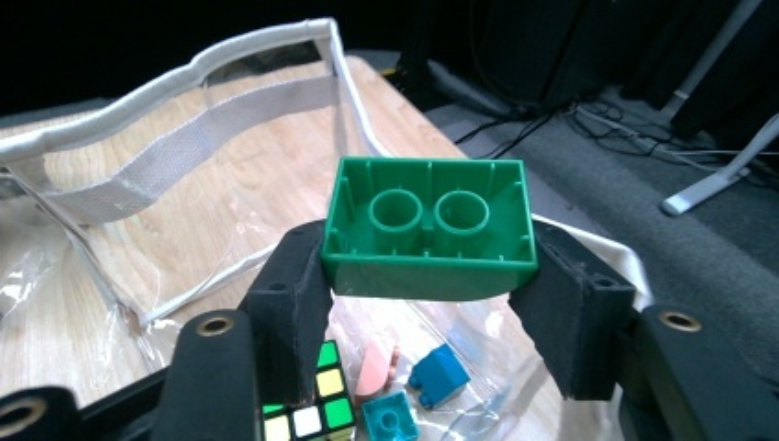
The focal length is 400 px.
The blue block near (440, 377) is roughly 1.3 inches across.
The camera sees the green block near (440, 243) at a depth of 3.5 inches.
